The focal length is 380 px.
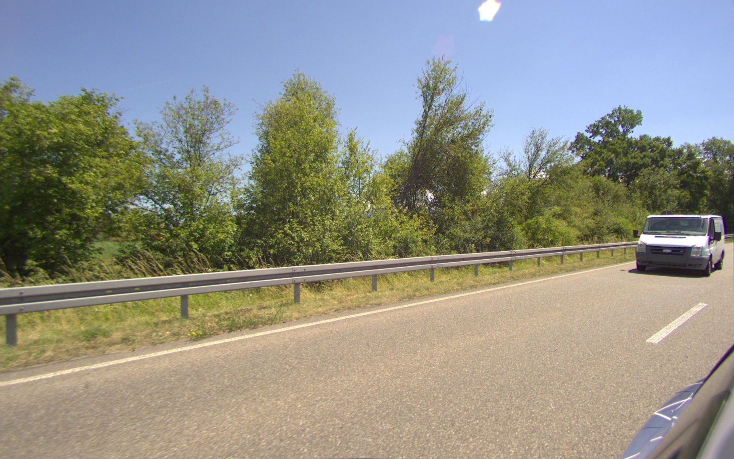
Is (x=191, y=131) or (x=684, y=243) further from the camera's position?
(x=684, y=243)

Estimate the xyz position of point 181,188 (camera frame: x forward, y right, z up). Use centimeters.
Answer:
(964, -460, 89)

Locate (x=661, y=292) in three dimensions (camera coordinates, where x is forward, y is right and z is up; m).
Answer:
(8.60, 6.80, -1.47)

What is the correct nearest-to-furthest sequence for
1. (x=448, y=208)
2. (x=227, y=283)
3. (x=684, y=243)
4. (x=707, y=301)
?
(x=227, y=283) → (x=707, y=301) → (x=684, y=243) → (x=448, y=208)

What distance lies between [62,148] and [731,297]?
17.1 meters

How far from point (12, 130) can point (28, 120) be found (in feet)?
1.68

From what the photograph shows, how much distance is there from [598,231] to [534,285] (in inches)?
863

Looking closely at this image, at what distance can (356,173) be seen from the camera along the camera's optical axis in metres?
14.2

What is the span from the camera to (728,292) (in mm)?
8687

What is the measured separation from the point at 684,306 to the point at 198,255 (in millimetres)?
10712

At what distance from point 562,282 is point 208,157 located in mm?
10484

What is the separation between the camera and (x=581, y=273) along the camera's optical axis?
12.0 metres

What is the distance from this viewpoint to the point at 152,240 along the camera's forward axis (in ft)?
30.5

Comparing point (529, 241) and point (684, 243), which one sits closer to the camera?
point (684, 243)

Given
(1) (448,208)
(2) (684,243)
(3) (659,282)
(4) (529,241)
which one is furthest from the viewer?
(4) (529,241)

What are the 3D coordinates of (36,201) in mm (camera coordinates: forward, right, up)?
(11215, -9608, 685)

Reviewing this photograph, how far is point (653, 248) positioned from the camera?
12772mm

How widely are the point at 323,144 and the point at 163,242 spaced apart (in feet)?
23.1

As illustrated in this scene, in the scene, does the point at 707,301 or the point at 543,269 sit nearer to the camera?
the point at 707,301

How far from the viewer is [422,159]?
1872cm

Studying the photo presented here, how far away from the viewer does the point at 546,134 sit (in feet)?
85.1

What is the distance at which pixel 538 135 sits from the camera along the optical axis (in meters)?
25.4

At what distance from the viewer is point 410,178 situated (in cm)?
2187
